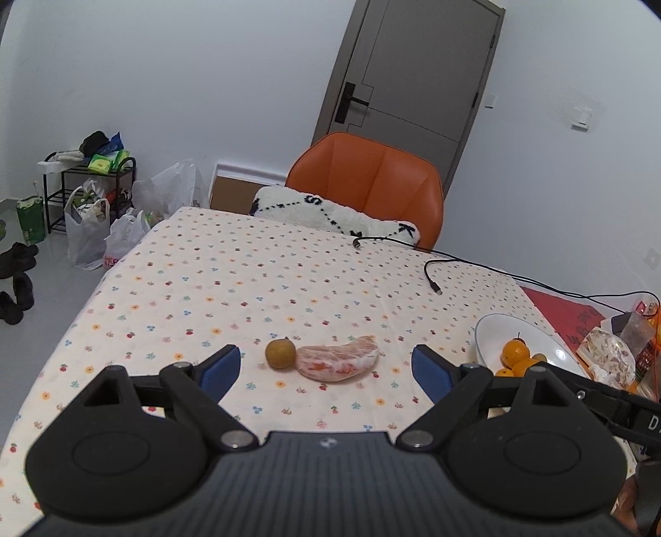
is the small brown fruit thinner than 5 centimeters across
(Y/N)
Answer:
Y.
Determine whether the pomelo wedge or the tablecloth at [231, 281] is closer to the camera.
Answer:
The pomelo wedge.
